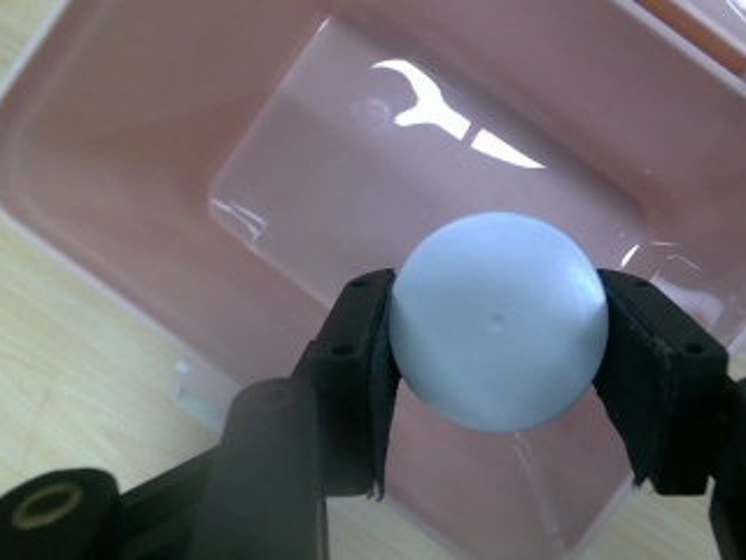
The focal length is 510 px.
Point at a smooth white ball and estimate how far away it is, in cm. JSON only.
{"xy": [500, 304], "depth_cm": 9.2}
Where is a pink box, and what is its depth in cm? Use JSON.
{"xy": [231, 145], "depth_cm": 26.8}
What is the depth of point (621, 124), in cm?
21.9
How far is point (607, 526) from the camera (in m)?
0.282
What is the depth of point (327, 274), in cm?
27.3
